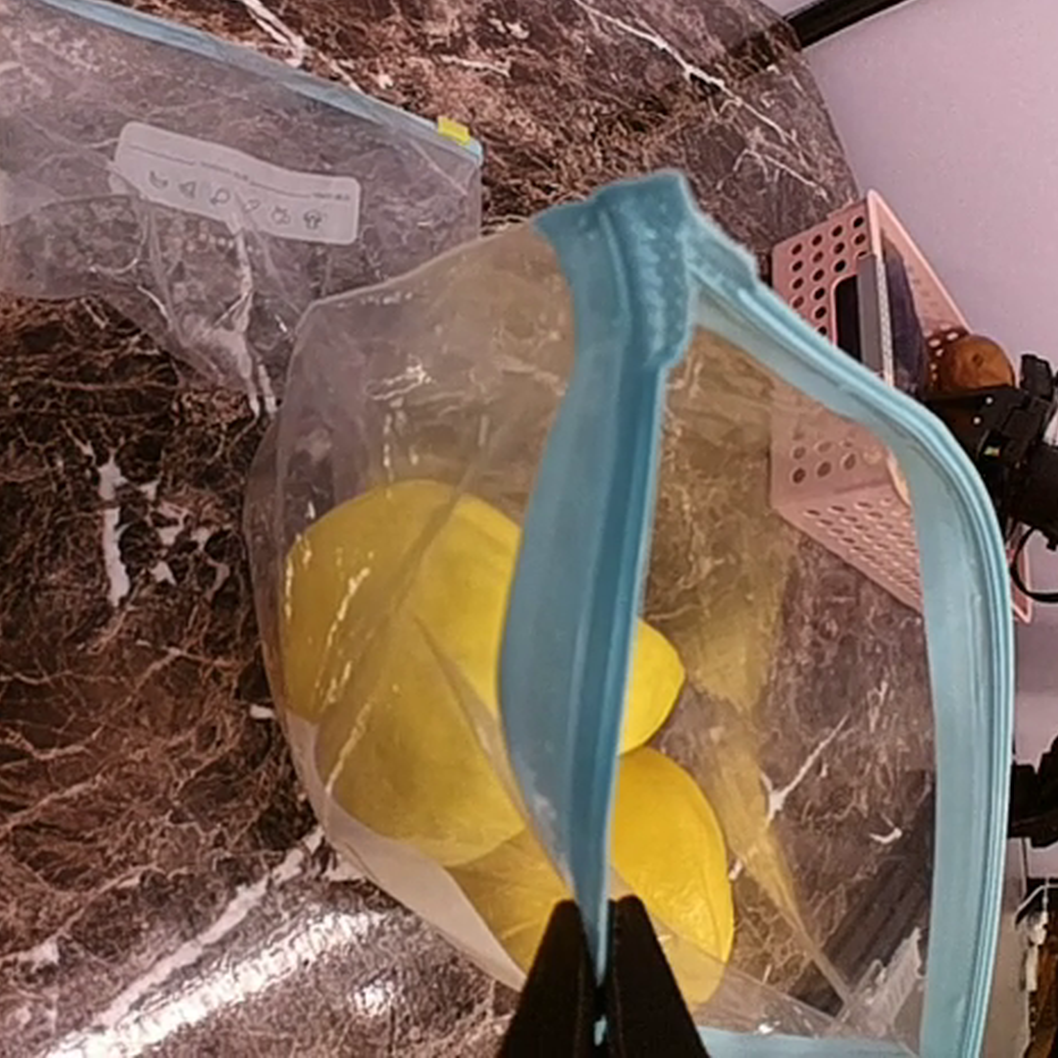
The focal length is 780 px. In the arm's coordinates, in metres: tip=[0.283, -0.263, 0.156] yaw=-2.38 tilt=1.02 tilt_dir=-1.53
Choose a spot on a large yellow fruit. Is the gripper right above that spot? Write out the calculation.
Large yellow fruit: at (670, 854)
Spot straight below the gripper: (217, 816)
Offset right in the image ≈ 0.080 m
Offset up in the image ≈ -0.006 m
Image right, in the arm's axes = (cos(yaw), sin(yaw)) = (cos(-2.38), sin(-2.38)) = (-0.724, -0.690)
Image up, in the arm's axes = (-sin(yaw), cos(yaw)) = (0.690, -0.724)
Move = offset right × image right + offset up × image up = 0.080 × (-0.724, -0.690) + (-0.006) × (0.690, -0.724) = (-0.062, -0.051) m
New position = tip + move = (0.283, -0.263) + (-0.062, -0.051) = (0.221, -0.314) m
Distance to move = √((-0.062)² + (-0.051)²) = 0.080 m
Lined up (within 0.02 m)? 0.080 ≥ 0.02, so no
